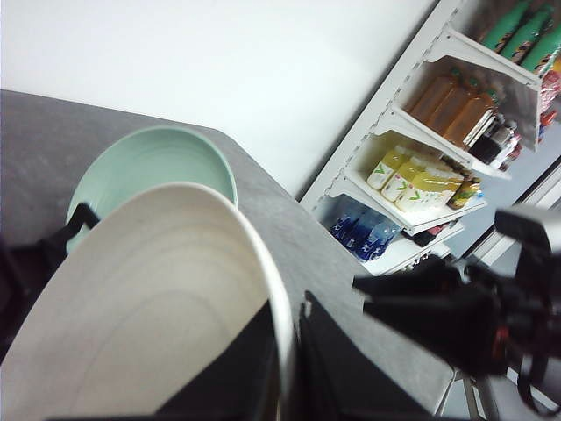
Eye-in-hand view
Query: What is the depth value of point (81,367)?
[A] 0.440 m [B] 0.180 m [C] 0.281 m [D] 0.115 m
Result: B
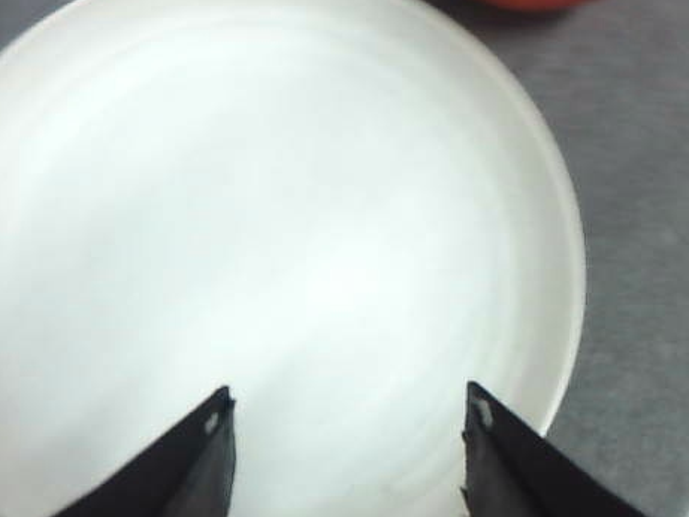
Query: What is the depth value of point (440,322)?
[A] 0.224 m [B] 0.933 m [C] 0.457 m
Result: A
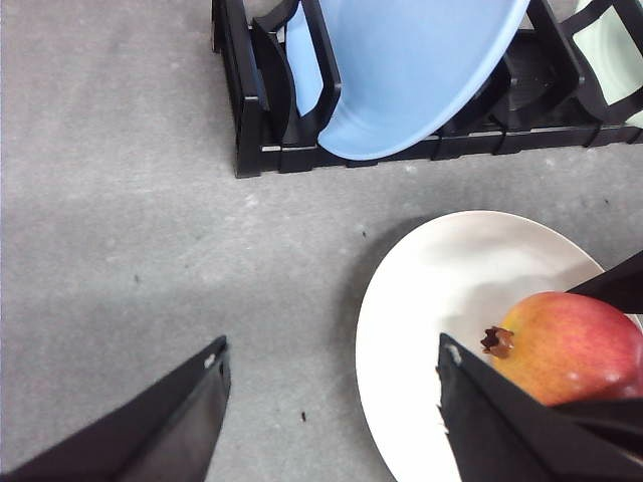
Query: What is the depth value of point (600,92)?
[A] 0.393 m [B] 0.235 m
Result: A
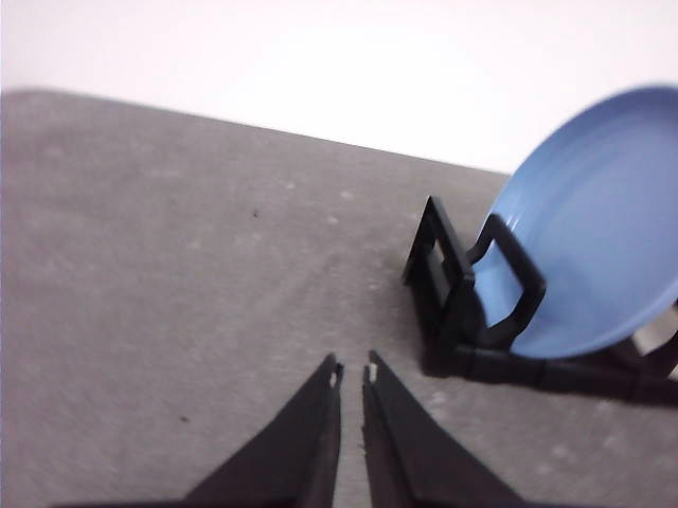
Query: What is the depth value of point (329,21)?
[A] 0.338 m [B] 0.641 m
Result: B
